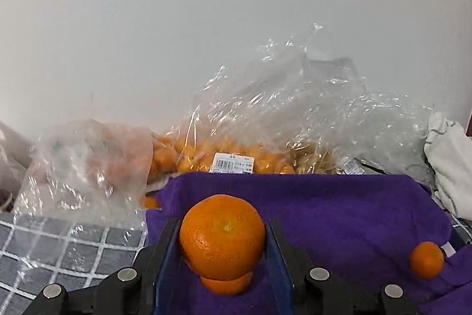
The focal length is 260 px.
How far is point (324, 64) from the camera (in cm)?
37.8
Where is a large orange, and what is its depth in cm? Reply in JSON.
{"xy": [222, 233], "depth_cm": 9.9}
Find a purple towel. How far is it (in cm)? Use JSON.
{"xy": [359, 227], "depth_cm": 26.9}
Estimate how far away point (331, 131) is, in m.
0.379
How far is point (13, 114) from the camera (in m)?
0.407
